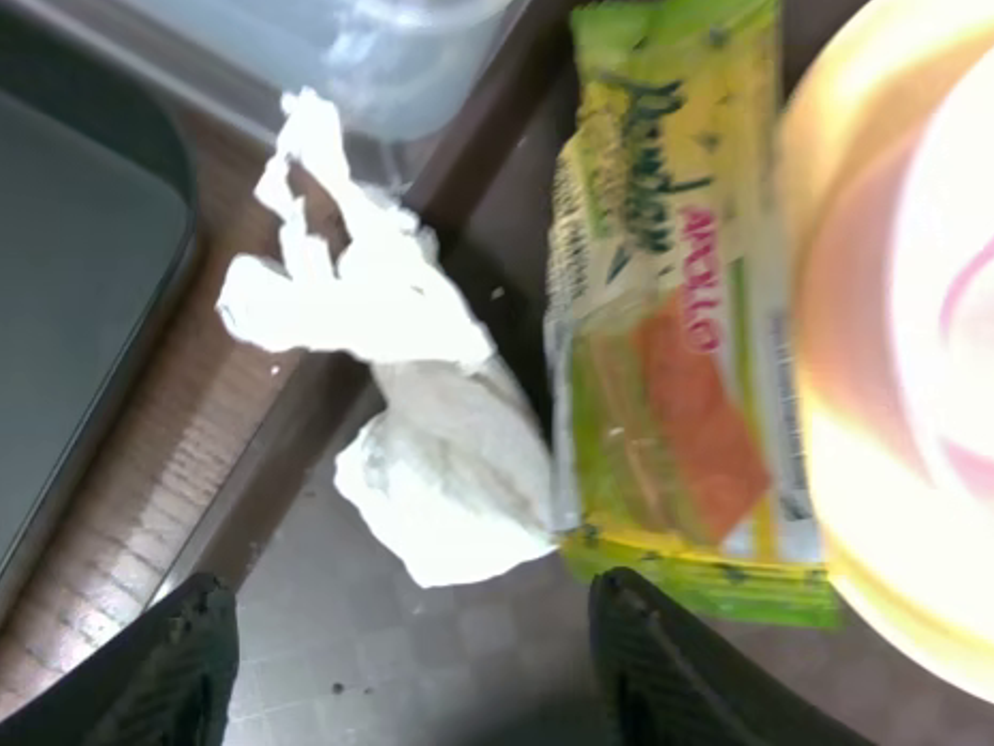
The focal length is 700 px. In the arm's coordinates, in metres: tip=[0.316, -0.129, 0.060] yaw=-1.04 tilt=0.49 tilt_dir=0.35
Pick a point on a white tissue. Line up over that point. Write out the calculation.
White tissue: pixel (441, 469)
Where the gripper would land: (381, 534)
Error right in the picture: about 0.012 m
Error up in the picture: about 0.014 m
Picture right, in the arm's axes = (cos(yaw), sin(yaw)) = (cos(-1.04), sin(-1.04)) = (0.506, -0.862)
Picture up, in the arm's axes = (-sin(yaw), cos(yaw)) = (0.862, 0.506)
Move = error right * picture right + error up * picture up = 0.012 * (0.506, -0.862) + 0.014 * (0.862, 0.506) = (0.018, -0.003) m
Target = tip + move = (0.316, -0.129) + (0.018, -0.003) = (0.334, -0.132) m
Distance to move = sqrt(0.018^2 + (-0.003)^2) = 0.018 m
Lined up before the move (within 0.02 m)? 0.018 < 0.02, so yes
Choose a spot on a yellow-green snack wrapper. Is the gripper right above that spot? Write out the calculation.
Yellow-green snack wrapper: pixel (670, 255)
Where the gripper would land: (381, 534)
Error right in the picture: about 0.057 m
Error up in the picture: about 0.057 m
Picture right, in the arm's axes = (cos(yaw), sin(yaw)) = (cos(-1.04), sin(-1.04)) = (0.506, -0.862)
Picture up, in the arm's axes = (-sin(yaw), cos(yaw)) = (0.862, 0.506)
Move = error right * picture right + error up * picture up = 0.057 * (0.506, -0.862) + 0.057 * (0.862, 0.506) = (0.078, -0.020) m
Target = tip + move = (0.316, -0.129) + (0.078, -0.020) = (0.394, -0.149) m
Distance to move = sqrt(0.078^2 + (-0.020)^2) = 0.081 m
Lined up (within 0.02 m)? 0.081 >= 0.02, so no
